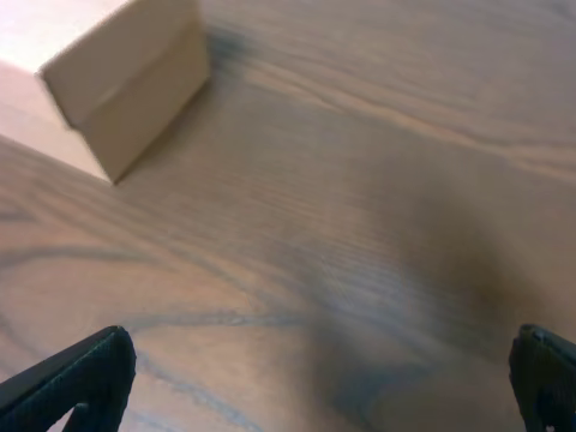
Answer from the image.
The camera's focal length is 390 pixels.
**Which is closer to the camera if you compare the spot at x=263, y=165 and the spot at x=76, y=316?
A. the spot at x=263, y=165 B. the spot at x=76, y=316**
B. the spot at x=76, y=316

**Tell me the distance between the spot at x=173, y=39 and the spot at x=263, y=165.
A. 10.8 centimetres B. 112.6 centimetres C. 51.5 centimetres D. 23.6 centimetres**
A. 10.8 centimetres

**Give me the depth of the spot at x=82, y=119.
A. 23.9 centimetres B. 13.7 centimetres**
A. 23.9 centimetres

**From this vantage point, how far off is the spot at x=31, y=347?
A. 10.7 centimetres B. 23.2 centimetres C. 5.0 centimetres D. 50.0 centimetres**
B. 23.2 centimetres

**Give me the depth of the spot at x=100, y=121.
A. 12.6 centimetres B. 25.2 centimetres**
B. 25.2 centimetres

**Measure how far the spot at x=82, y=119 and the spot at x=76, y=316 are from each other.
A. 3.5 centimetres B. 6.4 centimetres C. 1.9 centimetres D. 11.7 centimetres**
D. 11.7 centimetres

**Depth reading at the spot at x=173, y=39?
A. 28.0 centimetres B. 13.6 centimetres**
A. 28.0 centimetres

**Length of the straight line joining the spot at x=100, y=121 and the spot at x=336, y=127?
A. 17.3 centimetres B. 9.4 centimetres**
A. 17.3 centimetres

